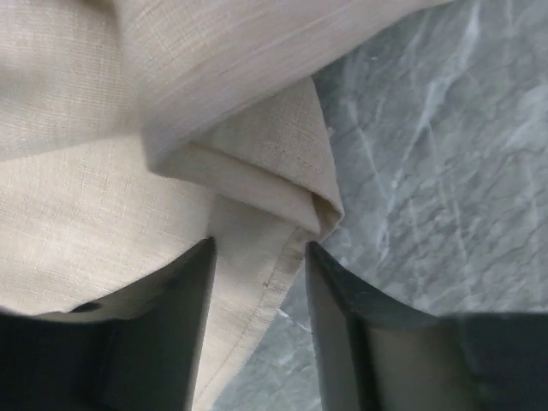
How far does point [258, 228] lie from the point of view of this shot? Reply in plain English.
Point [258, 228] sits about 5.6 in away.
Guess how far point [246, 300] is from the lens. Reply in plain English.
Roughly 6.3 in.
What depth does the camera see point [485, 299] at? Reply in plain English.
Somewhere near 6.9 in.
What distance is there between point [243, 114] and point [542, 158]? Reply in plain English.
Roughly 5.1 in.
Say whether point [243, 114] sits closer to the lens than point [542, 158] does.
yes
How far away from the viewer does point [71, 164] sit? Reply in plain English.
I'd say 5.1 in.
Looking at this photo, what's the depth of point [313, 98]? Reply in plain English.
That's 4.4 in.
Find the distance between point [313, 98] and point [246, 300]. Reply in plain English.
Around 3.9 in.
